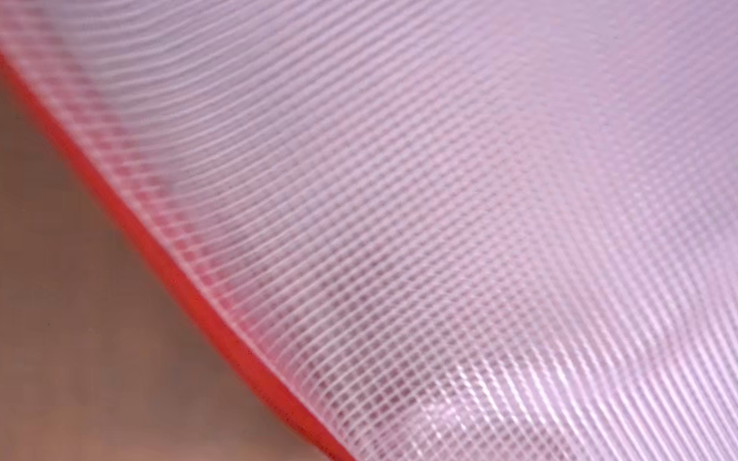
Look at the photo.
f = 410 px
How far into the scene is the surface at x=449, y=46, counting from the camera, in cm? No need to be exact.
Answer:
~10 cm
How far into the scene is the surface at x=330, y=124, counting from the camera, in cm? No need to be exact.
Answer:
~10 cm
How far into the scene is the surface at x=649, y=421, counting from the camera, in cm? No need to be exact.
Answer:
~10 cm
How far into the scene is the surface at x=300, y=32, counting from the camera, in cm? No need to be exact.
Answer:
~10 cm
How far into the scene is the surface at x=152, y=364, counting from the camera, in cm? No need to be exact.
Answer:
~12 cm
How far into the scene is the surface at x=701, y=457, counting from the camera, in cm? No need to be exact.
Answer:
~10 cm
